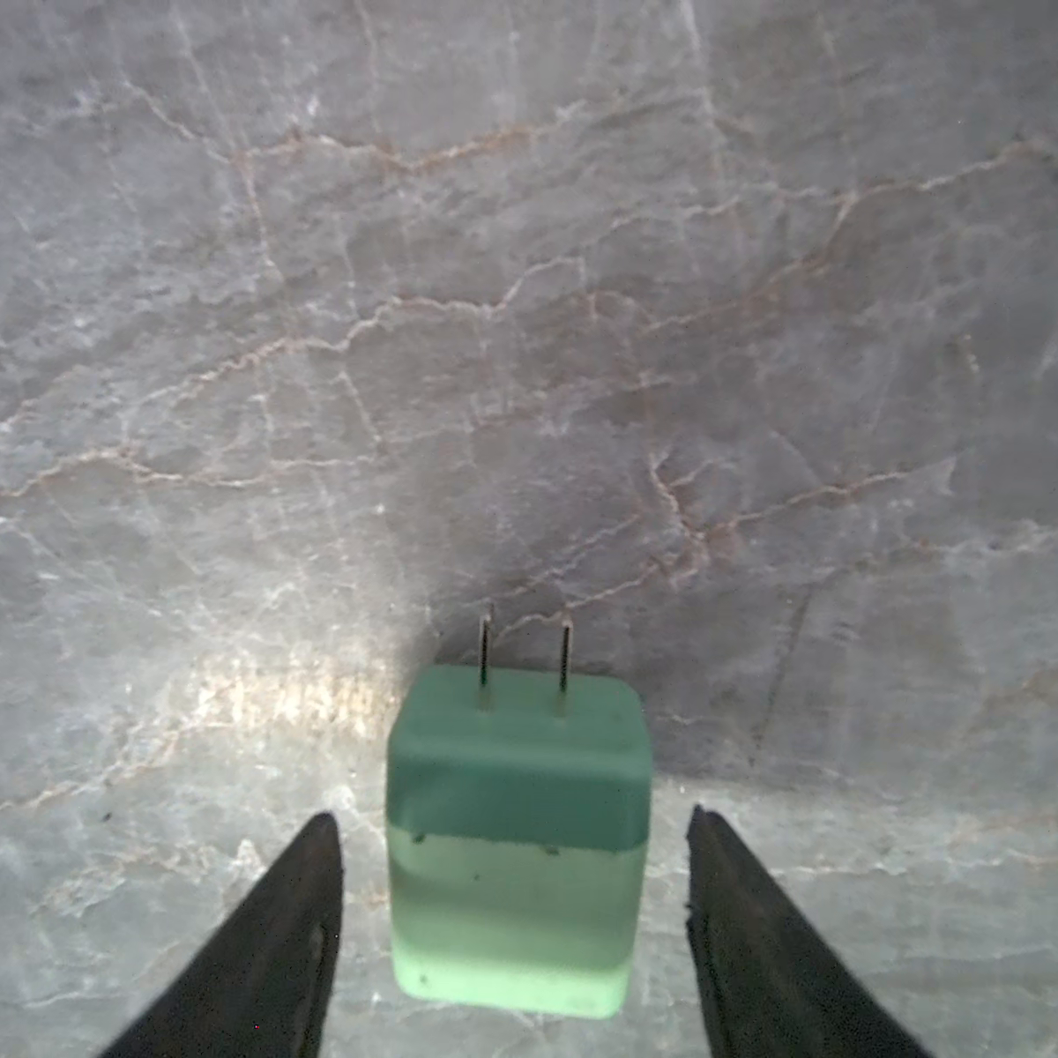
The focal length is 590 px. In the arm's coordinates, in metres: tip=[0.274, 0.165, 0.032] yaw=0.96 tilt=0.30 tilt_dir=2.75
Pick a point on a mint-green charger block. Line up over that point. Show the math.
Mint-green charger block: at (520, 762)
Spot straight below the gripper: (513, 852)
Gap right in the picture ~ 0.000 m
Gap up in the picture ~ 0.015 m
Picture right, in the arm's axes = (cos(yaw), sin(yaw)) = (cos(0.96), sin(0.96)) = (0.574, 0.819)
Picture up, in the arm's axes = (-sin(yaw), cos(yaw)) = (-0.819, 0.574)
Move = gap right * picture right + gap up * picture up = 0.000 * (0.574, 0.819) + 0.015 * (-0.819, 0.574) = (-0.012, 0.009) m
Goal = tip + move = (0.274, 0.165) + (-0.012, 0.009) = (0.262, 0.174) m
Length of the move = sqrt((-0.012)**2 + 0.009**2) = 0.015 m
Lined up before moving (within 0.02 m)? 0.015 < 0.02, so yes
